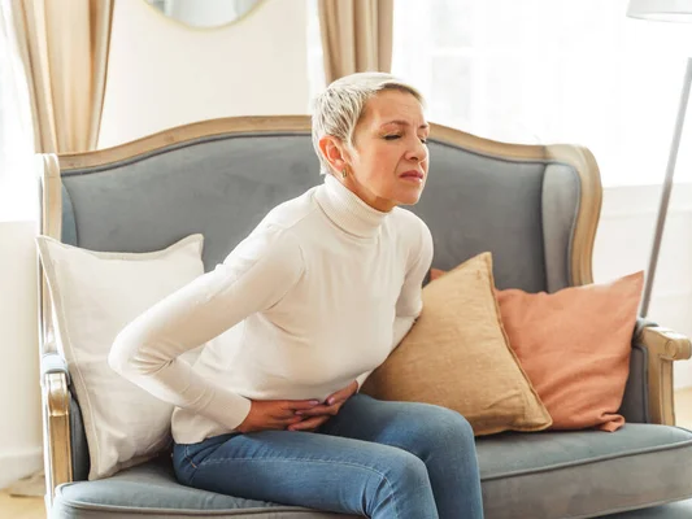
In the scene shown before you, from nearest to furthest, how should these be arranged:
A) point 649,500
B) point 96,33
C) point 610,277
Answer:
point 649,500 < point 96,33 < point 610,277

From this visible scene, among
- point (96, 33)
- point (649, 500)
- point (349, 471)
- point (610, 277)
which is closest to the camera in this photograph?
point (349, 471)

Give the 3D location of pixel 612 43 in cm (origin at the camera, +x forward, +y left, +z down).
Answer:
(428, -105, -85)

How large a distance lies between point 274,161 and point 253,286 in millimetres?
744

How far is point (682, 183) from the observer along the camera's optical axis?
4.33 metres

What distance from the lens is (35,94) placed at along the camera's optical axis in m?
3.08

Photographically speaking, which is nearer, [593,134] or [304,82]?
[304,82]

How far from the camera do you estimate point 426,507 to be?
1.81m

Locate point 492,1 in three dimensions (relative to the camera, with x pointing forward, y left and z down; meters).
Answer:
(4.04, -0.55, -0.96)

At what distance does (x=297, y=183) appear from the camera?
259cm

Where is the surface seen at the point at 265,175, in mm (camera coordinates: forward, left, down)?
(2569, 191, -199)

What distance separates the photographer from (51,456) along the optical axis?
6.60 ft

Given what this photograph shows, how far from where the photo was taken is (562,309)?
8.37 ft

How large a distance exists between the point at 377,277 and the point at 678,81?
2.74 meters

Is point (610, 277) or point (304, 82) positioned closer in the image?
point (304, 82)

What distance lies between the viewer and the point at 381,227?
7.06 ft

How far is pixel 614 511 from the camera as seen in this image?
219 centimetres

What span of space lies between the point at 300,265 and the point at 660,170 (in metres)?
2.83

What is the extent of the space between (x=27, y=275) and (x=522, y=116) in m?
1.98

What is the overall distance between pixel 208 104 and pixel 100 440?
5.20 feet

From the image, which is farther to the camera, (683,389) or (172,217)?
(683,389)

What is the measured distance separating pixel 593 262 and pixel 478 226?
1.56 m

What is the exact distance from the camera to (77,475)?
210 centimetres
